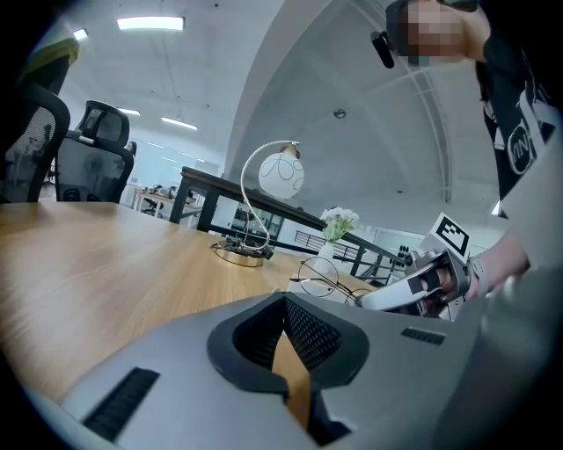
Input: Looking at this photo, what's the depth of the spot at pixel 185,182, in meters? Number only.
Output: 0.515
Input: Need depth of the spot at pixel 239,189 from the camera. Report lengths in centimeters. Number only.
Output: 61.7
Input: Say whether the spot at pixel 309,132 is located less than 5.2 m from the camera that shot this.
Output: yes
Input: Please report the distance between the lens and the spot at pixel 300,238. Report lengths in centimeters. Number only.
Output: 699.5
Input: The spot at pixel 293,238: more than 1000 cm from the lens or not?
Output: no
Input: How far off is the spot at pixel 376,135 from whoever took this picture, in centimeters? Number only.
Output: 208.0
